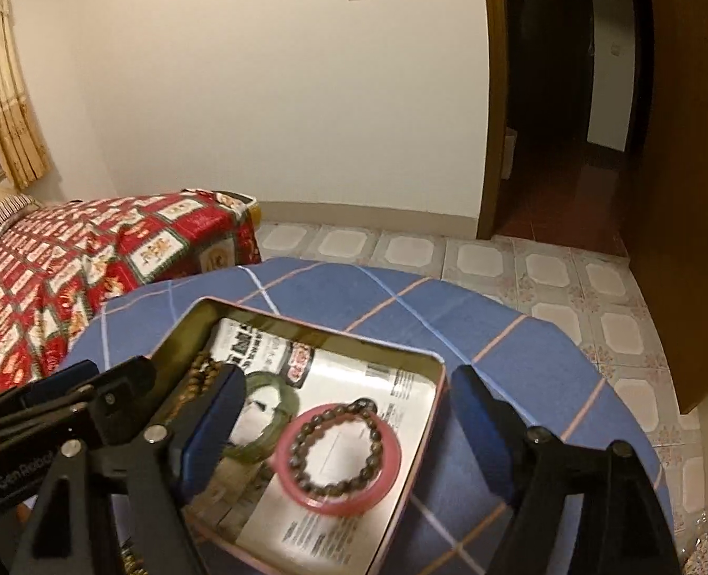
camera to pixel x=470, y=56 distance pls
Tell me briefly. Maybe 83.0 centimeters.
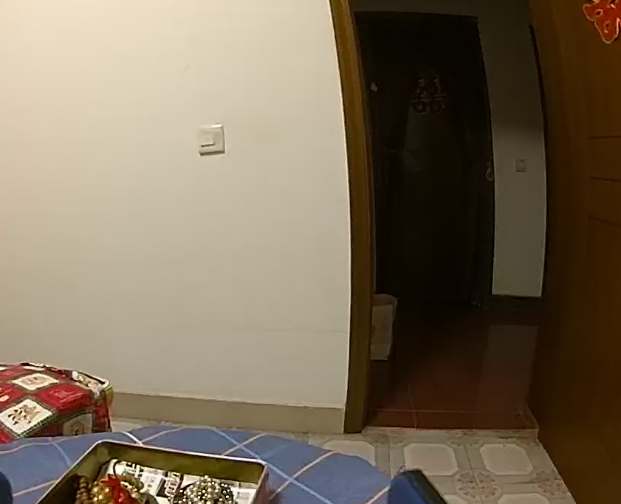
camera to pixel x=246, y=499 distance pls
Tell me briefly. Maybe 40.2 centimeters.
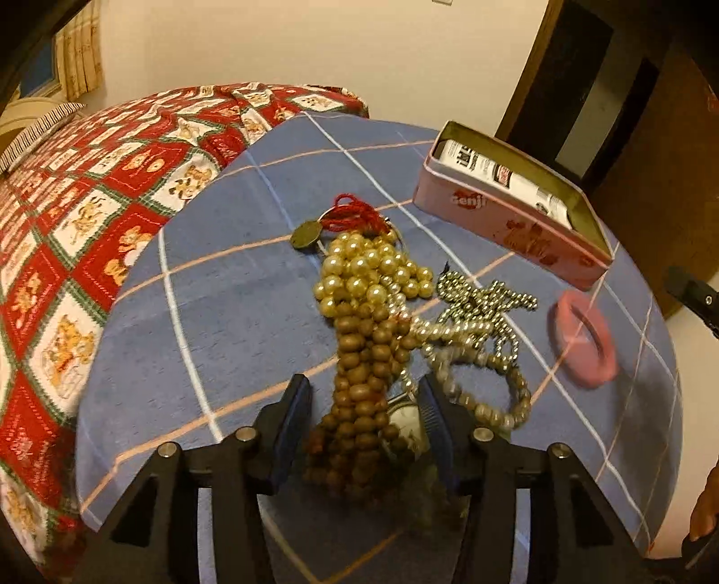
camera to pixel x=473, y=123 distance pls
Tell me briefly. Maybe 103.3 centimeters.
